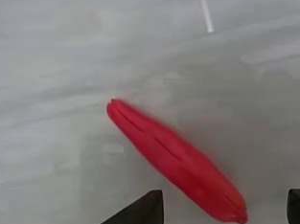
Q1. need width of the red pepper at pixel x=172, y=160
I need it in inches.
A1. 0.6

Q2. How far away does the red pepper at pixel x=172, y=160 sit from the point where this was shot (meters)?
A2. 0.104

